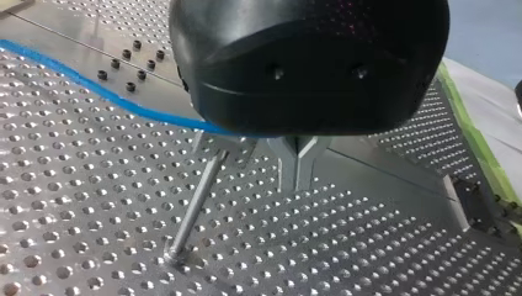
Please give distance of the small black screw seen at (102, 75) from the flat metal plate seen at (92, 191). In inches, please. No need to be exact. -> 6
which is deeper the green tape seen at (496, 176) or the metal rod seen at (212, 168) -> green tape
